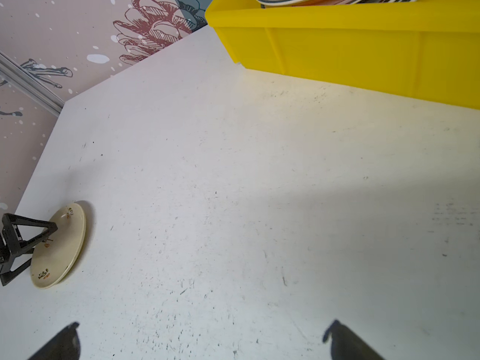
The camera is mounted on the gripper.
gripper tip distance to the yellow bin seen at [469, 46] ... 0.253 meters.
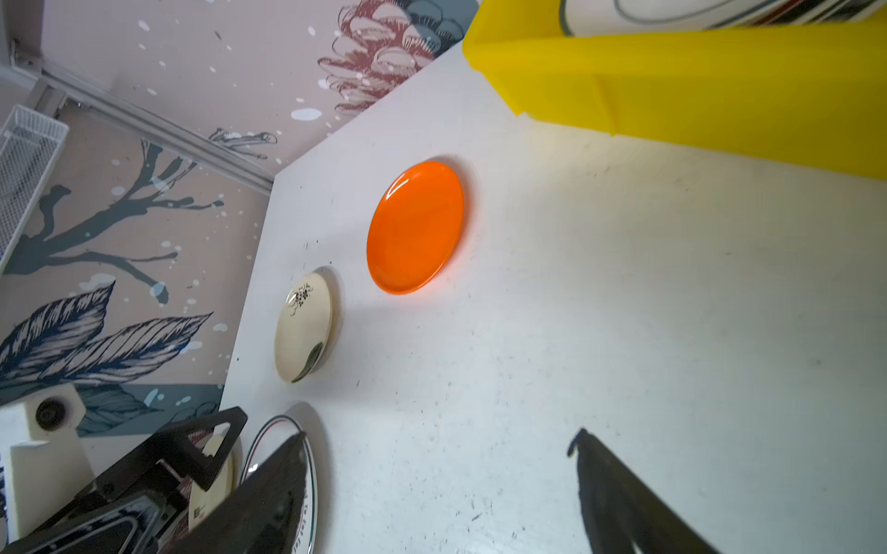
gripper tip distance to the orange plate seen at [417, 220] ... 0.302 meters.
